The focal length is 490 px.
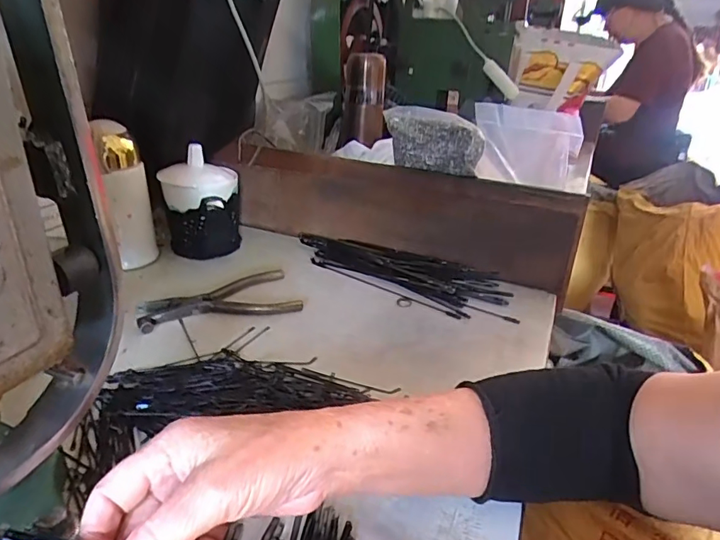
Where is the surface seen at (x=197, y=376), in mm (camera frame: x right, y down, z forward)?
(-132, 86, 396)

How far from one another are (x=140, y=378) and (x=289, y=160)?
35.4cm

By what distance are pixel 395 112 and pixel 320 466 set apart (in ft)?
1.466

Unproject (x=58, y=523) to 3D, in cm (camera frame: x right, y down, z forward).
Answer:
(-15.3, 12.9, 24.8)

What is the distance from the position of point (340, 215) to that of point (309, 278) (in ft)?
0.395

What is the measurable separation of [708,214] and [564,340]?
0.803 m

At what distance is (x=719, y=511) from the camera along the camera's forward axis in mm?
262

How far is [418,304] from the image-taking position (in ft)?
1.737

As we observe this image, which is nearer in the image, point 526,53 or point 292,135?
point 292,135

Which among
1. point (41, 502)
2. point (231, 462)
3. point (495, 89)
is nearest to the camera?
point (231, 462)

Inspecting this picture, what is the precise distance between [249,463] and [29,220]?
13.3cm

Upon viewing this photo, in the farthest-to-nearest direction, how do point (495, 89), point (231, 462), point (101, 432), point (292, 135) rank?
point (495, 89)
point (292, 135)
point (101, 432)
point (231, 462)

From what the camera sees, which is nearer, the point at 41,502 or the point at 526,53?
the point at 41,502

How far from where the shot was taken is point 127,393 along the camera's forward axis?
0.383m

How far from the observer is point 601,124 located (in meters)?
1.613

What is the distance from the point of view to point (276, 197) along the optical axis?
673mm

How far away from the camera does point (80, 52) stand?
598 mm

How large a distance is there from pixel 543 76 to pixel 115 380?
108.8 cm

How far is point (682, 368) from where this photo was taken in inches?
29.16

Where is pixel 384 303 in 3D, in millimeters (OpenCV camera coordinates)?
(27, 37, 536)

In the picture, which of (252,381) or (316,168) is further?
(316,168)

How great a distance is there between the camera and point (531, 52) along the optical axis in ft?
3.679

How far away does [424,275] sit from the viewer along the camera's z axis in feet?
1.825
